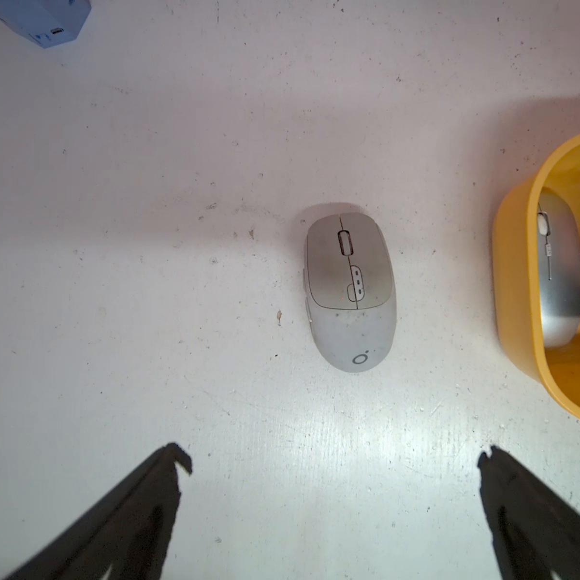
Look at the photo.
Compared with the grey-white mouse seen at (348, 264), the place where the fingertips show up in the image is lower.
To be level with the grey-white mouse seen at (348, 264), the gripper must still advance 139 mm.
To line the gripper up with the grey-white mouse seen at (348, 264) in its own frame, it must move 1 mm up.
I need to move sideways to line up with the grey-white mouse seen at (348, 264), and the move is 14 mm to the right.
